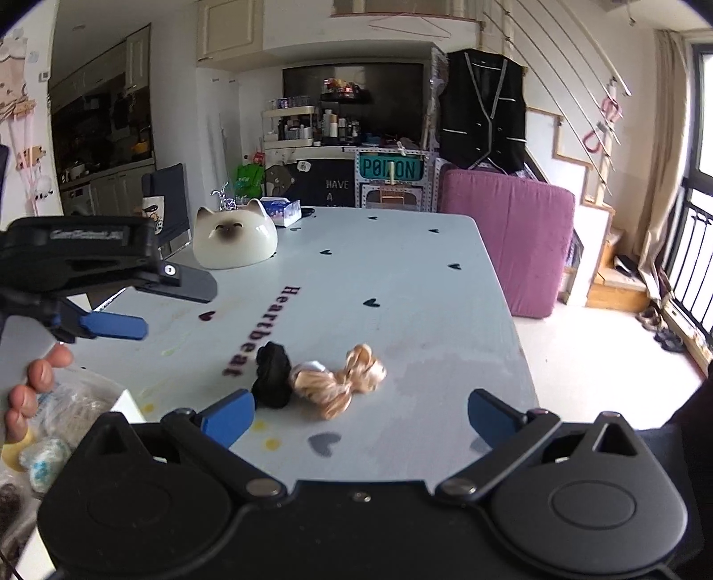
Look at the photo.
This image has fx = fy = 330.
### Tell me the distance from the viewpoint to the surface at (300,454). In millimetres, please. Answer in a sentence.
The range from the camera to the surface at (300,454) is 274mm.

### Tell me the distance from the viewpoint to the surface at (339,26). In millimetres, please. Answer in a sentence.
The range from the camera to the surface at (339,26) is 1261mm.

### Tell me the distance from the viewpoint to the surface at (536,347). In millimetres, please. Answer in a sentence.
The range from the camera to the surface at (536,347) is 1554mm.

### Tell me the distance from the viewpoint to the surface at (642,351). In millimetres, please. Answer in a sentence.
The range from the camera to the surface at (642,351) is 1473mm.

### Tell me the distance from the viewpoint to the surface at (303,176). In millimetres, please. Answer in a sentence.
The range from the camera to the surface at (303,176) is 1873mm.

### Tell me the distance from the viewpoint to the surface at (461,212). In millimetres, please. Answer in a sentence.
The range from the camera to the surface at (461,212) is 1574mm.

